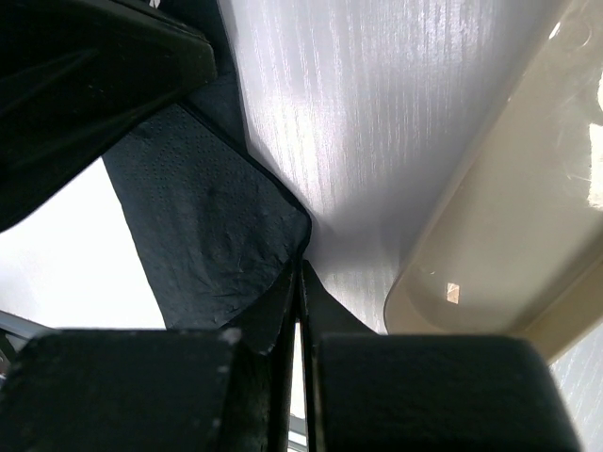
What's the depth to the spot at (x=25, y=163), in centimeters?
9.1 cm
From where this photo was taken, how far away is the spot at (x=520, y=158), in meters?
0.099 m
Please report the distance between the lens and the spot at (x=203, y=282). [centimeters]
17.7 cm
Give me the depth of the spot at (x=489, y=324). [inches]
5.0 in
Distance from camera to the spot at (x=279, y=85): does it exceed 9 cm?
yes
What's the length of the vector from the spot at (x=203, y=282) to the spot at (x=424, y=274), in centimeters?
10.3 cm
